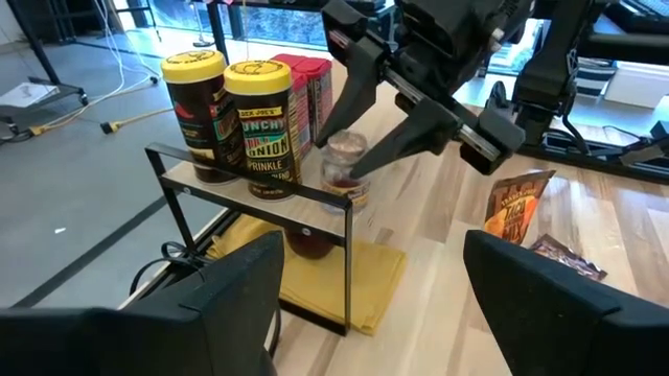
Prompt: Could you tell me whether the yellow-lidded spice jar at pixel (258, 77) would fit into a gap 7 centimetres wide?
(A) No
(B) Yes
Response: (B) Yes

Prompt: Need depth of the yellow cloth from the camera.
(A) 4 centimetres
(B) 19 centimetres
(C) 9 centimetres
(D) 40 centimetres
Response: (D) 40 centimetres

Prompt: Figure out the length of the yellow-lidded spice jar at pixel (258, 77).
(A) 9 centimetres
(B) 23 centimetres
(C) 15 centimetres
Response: (A) 9 centimetres

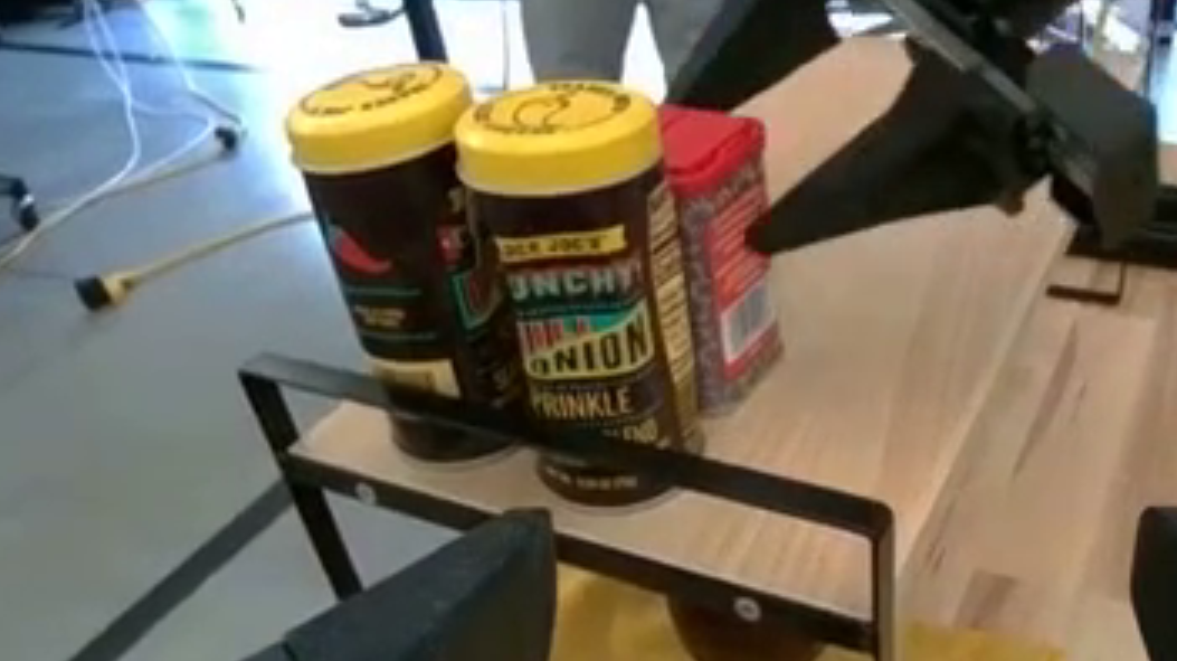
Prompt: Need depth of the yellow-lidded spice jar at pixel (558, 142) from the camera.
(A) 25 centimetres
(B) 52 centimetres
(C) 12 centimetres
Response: (A) 25 centimetres

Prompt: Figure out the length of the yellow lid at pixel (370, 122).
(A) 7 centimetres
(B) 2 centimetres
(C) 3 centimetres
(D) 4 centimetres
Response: (D) 4 centimetres

